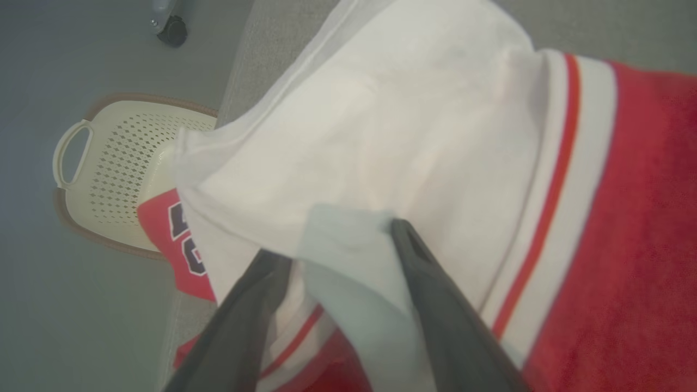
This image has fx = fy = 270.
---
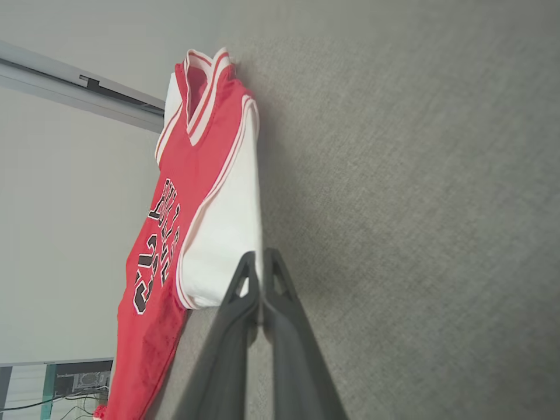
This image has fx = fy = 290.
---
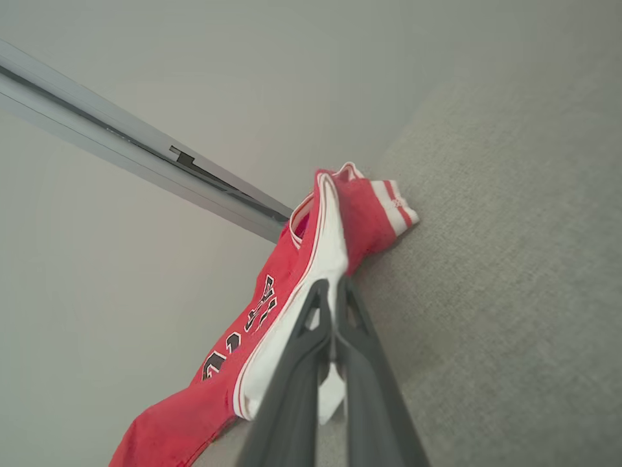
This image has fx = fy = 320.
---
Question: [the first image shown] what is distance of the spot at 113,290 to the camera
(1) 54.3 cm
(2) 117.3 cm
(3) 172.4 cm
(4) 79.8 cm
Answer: (1)

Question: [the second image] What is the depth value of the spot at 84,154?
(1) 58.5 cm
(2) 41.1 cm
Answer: (1)

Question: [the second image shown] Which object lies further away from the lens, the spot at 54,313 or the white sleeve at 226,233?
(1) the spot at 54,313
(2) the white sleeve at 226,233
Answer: (1)

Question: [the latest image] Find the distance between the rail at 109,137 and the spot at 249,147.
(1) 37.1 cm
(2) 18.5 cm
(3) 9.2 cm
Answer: (2)

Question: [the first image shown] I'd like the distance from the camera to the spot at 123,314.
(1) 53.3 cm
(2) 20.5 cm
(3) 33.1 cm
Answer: (1)

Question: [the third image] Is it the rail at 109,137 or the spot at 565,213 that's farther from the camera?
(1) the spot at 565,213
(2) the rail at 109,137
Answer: (2)

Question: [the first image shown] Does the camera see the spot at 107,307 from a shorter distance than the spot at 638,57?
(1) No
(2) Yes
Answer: (1)

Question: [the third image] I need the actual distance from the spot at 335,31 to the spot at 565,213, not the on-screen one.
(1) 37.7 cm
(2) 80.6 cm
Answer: (1)

